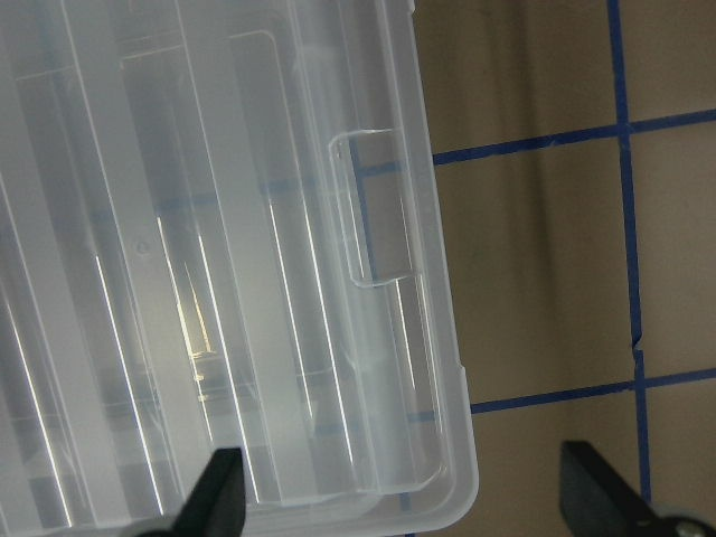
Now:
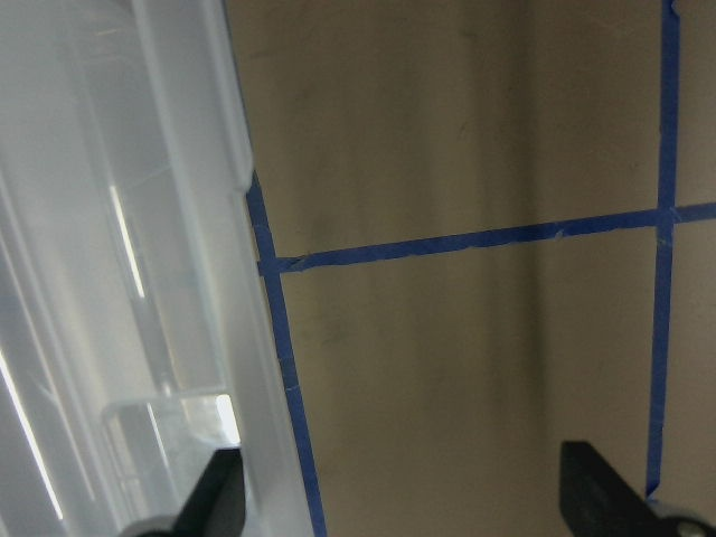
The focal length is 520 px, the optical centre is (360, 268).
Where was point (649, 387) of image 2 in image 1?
[625, 257]
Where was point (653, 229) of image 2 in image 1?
[616, 138]
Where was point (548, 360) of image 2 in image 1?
[551, 238]
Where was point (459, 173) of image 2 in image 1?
[483, 103]
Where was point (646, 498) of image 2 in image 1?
[633, 348]
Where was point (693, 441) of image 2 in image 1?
[662, 300]
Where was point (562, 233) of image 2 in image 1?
[554, 143]
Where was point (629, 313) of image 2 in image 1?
[605, 200]
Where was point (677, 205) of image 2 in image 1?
[630, 121]
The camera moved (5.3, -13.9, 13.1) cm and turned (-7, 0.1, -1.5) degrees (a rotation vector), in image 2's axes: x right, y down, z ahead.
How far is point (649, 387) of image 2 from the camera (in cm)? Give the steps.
Same point in image 1: (625, 257)
Lens distortion: small
Without the rotation = (625, 257) rotated by (7, -0.1, 1.5) degrees = (627, 200)
Disparity in y = 200 - 387 = -187 px
Pixels from centre = 200 - 268 = -68 px
Depth = (focal length × move down - pixels from centre × move ahead) / disparity = (520 × (-13.9) - (-68) × 13.1) / (-187) = (-7228 - (-890.8)) / (-187) = -6337.2 / (-187) = 33.9 cm
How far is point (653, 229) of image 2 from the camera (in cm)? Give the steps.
Same point in image 1: (616, 138)
Lens distortion: small
Without the rotation = (616, 138) rotated by (7, -0.1, 1.5) degrees = (629, 75)
Disparity in y = 75 - 229 = -154 px
Pixels from centre = 75 - 268 = -193 px
Depth = (focal length × move down - pixels from centre × move ahead) / disparity = (520 × (-13.9) - (-193) × 13.1) / (-154) = (-7228 - (-2528.3)) / (-154) = -4699.7 / (-154) = 30.5 cm
